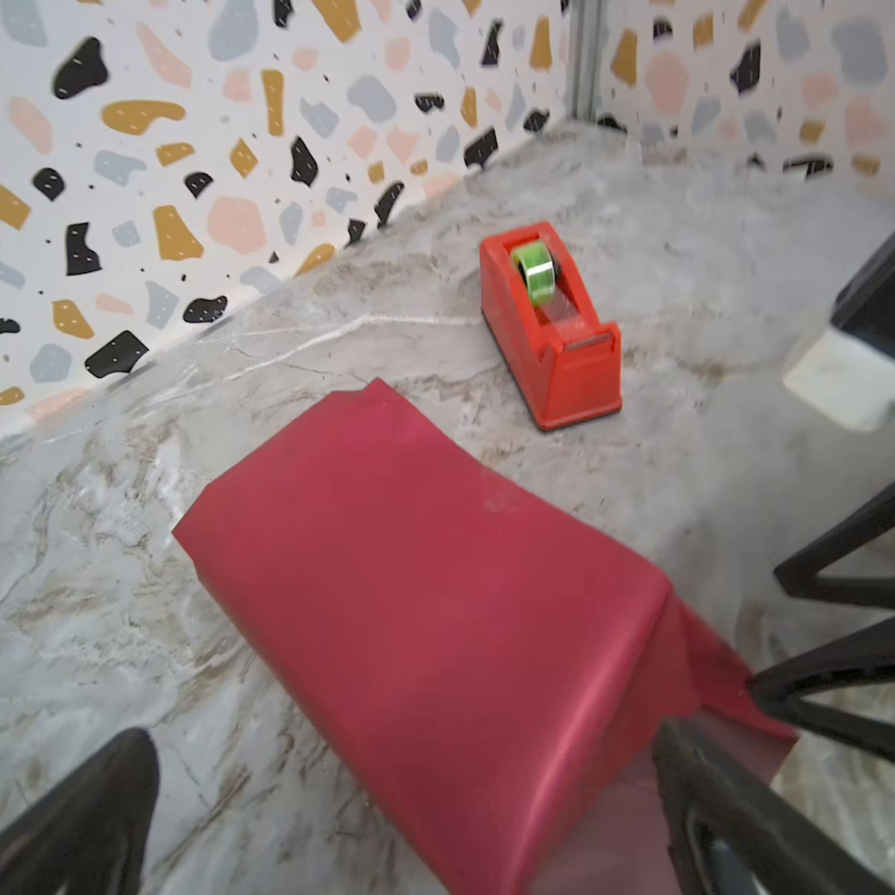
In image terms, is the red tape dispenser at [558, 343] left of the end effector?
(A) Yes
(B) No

B

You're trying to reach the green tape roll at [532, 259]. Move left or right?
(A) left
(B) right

B

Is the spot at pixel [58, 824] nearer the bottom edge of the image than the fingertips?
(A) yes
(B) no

A

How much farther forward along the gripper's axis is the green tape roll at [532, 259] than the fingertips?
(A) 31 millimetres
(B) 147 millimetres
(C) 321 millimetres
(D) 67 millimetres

C

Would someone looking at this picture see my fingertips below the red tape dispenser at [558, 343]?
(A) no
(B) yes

B

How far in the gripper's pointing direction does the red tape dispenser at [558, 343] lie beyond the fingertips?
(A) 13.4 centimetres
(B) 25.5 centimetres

B

